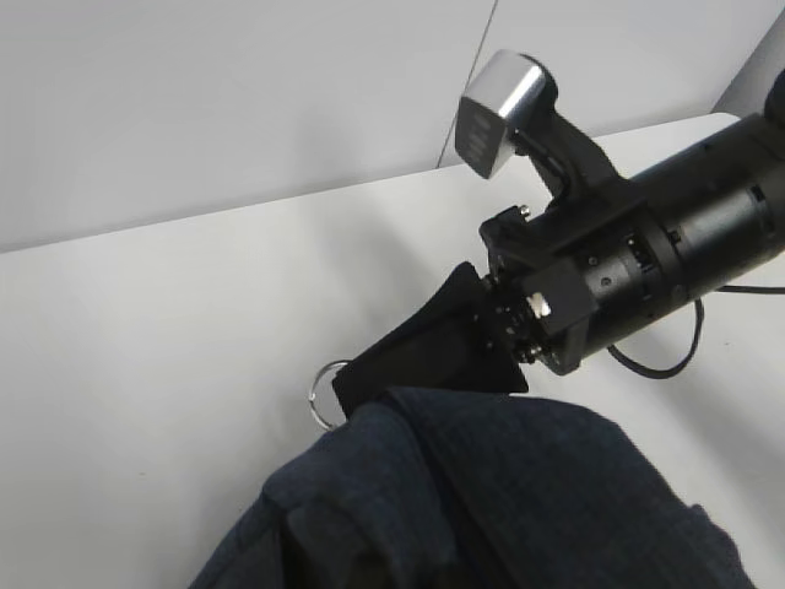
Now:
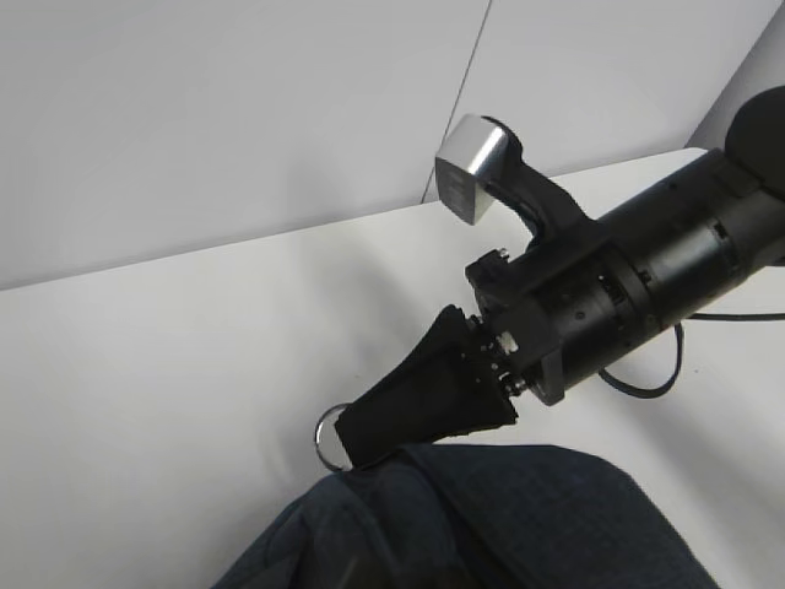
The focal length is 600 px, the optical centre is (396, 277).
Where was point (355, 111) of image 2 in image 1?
[368, 66]
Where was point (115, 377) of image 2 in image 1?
[119, 343]
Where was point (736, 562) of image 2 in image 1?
[758, 541]
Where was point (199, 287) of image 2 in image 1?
[205, 252]
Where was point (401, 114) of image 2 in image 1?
[417, 71]
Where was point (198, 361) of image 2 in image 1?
[204, 328]
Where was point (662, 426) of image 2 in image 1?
[684, 401]
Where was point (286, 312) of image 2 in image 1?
[295, 278]
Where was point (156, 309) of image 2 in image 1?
[160, 274]
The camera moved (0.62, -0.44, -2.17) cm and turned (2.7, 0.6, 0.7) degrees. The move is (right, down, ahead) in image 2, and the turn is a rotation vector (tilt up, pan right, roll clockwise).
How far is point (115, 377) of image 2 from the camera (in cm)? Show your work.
Same point in image 1: (119, 343)
Lens distortion: small
Without the rotation = (119, 343) rotated by (-2.7, -0.6, -0.7) degrees = (111, 376)
Parallax in x = 111 − 115 = -4 px, too small to triangulate
Estimated depth ≈ 46.6 cm
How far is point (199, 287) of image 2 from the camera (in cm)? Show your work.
Same point in image 1: (205, 252)
Lens distortion: small
Without the rotation = (205, 252) rotated by (-2.7, -0.6, -0.7) degrees = (198, 283)
Parallax in y = 283 − 287 = -4 px, too small to triangulate
Estimated depth ≈ 52.7 cm
